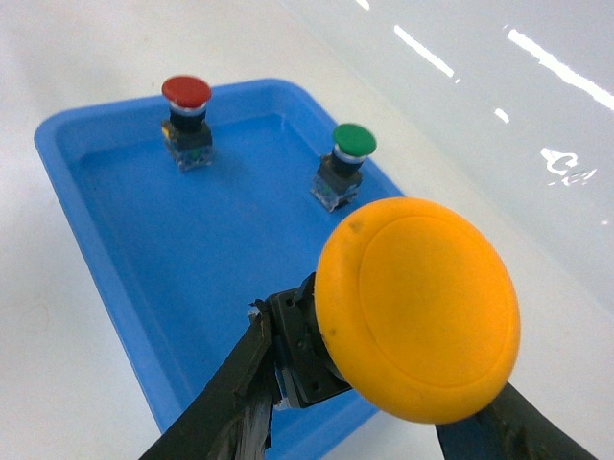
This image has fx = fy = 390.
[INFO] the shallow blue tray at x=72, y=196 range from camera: 0.268 meters.
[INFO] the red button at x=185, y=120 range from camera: 0.307 meters.
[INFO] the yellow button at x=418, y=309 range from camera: 0.063 meters.
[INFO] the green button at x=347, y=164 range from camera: 0.317 meters.
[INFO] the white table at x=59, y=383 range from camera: 0.226 meters.
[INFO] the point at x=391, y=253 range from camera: 0.065 meters.
